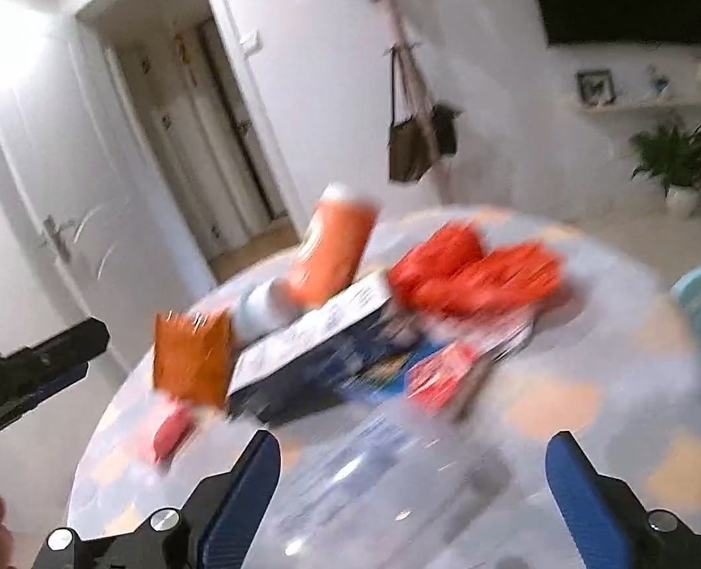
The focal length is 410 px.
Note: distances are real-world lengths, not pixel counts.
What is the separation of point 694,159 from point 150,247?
2655mm

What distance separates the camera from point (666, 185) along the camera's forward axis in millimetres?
1491

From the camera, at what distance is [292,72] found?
1596mm

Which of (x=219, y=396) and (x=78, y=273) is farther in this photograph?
(x=78, y=273)

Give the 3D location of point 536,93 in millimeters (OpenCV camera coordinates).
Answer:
(787, -896, 1546)

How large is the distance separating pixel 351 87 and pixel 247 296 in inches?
61.26

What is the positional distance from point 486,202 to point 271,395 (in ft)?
5.818

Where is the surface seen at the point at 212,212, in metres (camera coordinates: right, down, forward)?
(-1.160, -0.612, 3.216)

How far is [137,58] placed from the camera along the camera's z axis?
2.520 meters

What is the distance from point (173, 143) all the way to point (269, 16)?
1780 mm

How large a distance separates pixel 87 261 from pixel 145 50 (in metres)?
2.201

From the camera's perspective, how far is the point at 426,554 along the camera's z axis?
0.162 meters

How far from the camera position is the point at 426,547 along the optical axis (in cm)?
16.6

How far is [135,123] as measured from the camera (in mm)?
2015

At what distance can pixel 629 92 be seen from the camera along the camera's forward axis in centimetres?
146.1

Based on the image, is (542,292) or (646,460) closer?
(646,460)

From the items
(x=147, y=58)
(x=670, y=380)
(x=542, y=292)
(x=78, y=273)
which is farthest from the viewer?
(x=147, y=58)

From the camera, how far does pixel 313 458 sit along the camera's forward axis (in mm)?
242

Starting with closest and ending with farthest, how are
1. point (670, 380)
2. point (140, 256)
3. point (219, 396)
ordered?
1. point (670, 380)
2. point (219, 396)
3. point (140, 256)

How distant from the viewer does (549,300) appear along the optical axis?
0.902 ft

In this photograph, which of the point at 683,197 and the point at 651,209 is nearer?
the point at 683,197

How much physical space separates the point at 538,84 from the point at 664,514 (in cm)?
191.2

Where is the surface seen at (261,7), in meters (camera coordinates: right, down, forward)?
(-0.439, -1.219, 1.446)
